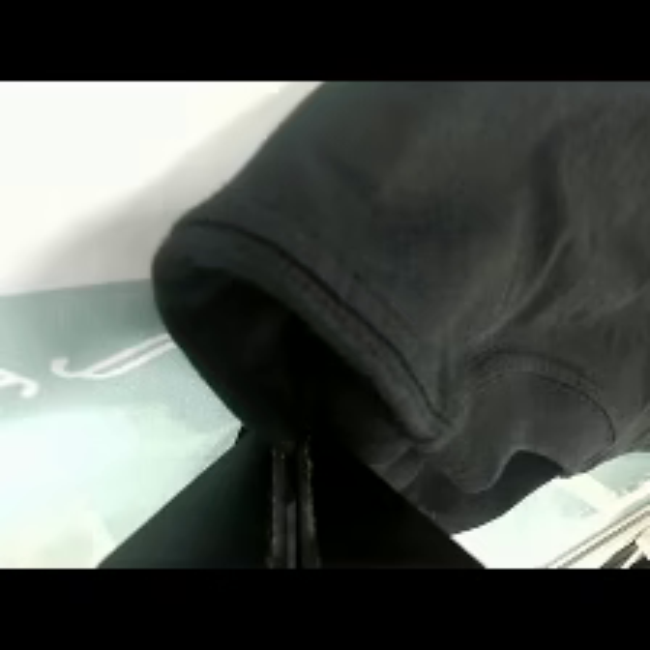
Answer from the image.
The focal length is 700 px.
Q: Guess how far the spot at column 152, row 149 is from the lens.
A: It's 4.8 inches away.
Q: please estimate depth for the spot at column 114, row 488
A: Estimated at 6.7 inches.
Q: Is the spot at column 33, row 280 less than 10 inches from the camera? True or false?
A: True.
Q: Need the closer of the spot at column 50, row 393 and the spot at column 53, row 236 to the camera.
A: Closer: the spot at column 53, row 236
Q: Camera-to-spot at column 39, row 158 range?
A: Its depth is about 4.4 inches.
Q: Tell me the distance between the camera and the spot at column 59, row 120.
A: 4.3 inches.
